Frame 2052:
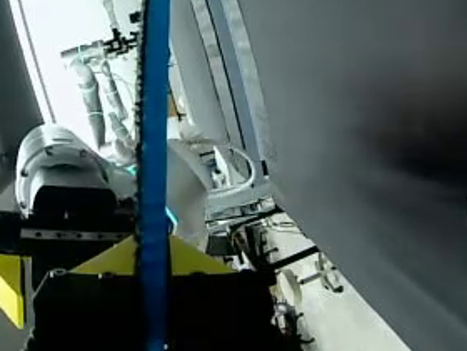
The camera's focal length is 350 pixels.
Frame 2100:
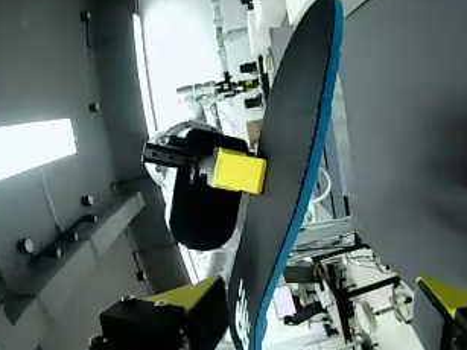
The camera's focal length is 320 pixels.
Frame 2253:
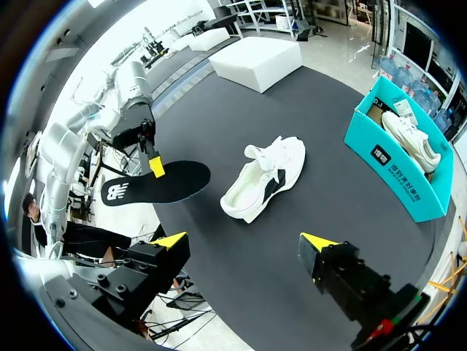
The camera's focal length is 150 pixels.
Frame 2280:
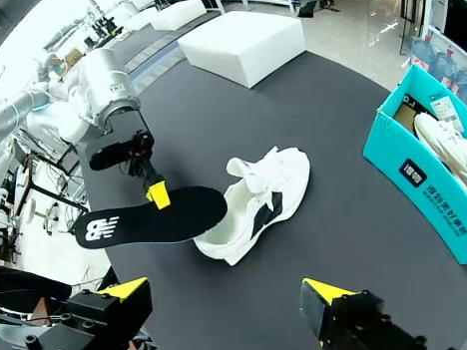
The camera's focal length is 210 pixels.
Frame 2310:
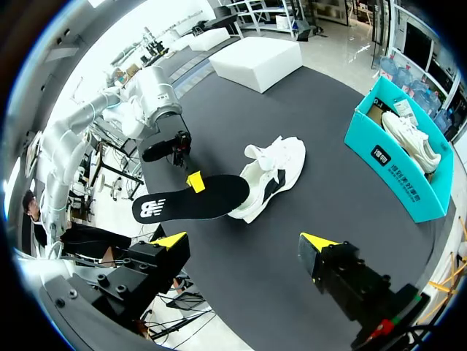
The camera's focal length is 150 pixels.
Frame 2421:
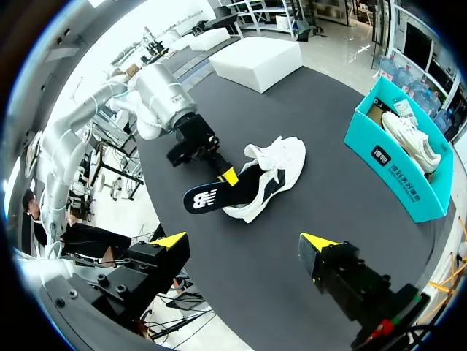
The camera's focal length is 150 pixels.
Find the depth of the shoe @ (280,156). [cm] The camera is 37.8 centimeters from the shoe @ (280,156).
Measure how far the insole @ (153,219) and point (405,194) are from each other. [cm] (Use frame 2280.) They're about 52.5 centimeters apart.
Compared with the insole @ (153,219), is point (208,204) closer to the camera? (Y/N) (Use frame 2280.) N
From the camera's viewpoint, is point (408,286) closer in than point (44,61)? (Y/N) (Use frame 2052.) Y
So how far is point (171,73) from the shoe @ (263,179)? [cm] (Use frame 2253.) 146.9 centimeters or so.
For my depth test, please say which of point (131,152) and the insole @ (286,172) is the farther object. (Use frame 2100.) Point (131,152) is more distant.
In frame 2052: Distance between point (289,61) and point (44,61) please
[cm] 447.3 centimeters
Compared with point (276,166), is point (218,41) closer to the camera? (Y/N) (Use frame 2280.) N
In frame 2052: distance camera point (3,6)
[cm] About 353.1 centimeters.
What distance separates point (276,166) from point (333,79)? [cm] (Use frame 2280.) About 41.7 centimeters.
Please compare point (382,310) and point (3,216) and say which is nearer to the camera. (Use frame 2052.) Point (3,216).
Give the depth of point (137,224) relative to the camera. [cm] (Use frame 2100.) Point (137,224) sits about 512.4 centimeters away.
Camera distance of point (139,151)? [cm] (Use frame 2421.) 77.0 centimeters from the camera.
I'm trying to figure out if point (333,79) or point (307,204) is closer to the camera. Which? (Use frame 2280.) The nearer one is point (307,204).
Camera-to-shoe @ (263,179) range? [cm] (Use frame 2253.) Approximately 34.9 centimeters.
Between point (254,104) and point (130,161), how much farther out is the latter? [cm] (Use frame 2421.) Point (130,161) sits 104.4 centimeters further back.
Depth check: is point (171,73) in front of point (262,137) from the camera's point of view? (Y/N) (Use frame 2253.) N
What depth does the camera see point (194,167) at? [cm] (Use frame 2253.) Looks like 32.5 centimeters.
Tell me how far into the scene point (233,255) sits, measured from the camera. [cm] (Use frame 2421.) Roughly 41.3 centimeters.
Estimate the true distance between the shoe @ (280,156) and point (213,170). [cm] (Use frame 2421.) 25.0 centimeters or so.
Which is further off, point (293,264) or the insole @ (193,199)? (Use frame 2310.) Point (293,264), it's more distant.
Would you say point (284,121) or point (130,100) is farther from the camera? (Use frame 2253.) point (284,121)
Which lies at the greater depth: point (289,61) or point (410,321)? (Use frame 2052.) Point (289,61) is more distant.
